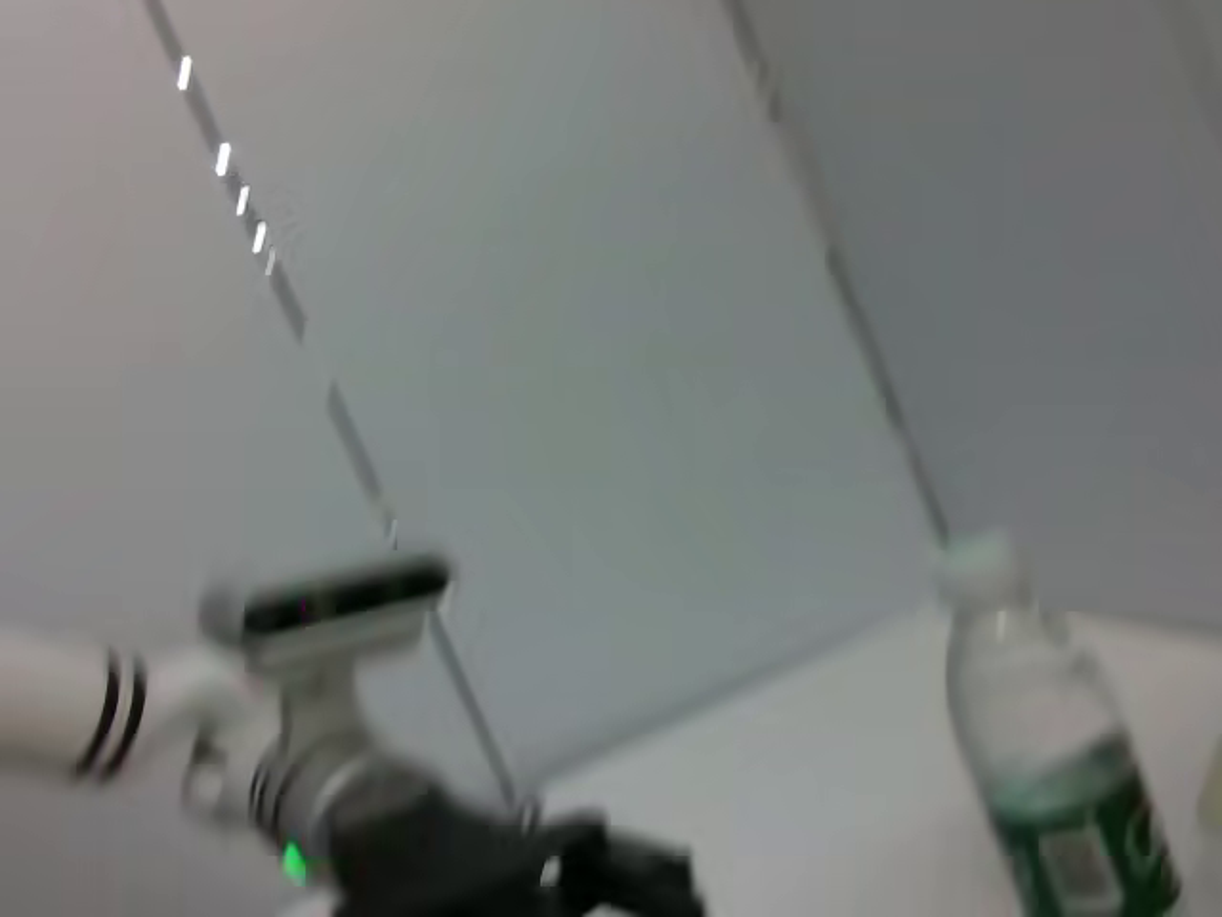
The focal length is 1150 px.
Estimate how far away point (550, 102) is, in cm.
86.3
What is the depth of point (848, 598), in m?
0.932
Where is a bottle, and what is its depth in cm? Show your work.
Position in the image: (1041, 767)
Edge pixels: (967, 765), (1117, 707)
Span in pixels = sqrt((1117 - 967)^2 + (765 - 707)^2) = 161 px
Real span ≈ 5.7 cm
Distance = focal length * real span / span in pixels = 1150 * 5.7 / 161 = 40.7 cm
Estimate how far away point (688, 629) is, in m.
0.902
